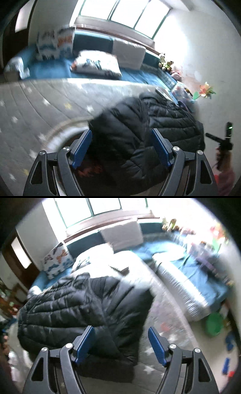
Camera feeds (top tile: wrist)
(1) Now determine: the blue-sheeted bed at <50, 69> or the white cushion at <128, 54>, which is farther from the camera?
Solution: I'd go with the white cushion.
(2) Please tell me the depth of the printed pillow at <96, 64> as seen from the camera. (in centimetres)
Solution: The printed pillow at <96, 64> sits about 97.2 cm away.
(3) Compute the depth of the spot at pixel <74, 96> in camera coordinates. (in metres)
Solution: Looks like 0.318 m.
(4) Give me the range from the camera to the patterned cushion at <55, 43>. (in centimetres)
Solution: Roughly 82.7 cm.
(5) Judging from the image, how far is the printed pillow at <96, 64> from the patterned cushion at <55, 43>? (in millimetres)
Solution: Looks like 734 mm.
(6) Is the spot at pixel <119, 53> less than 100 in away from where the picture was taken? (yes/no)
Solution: Yes
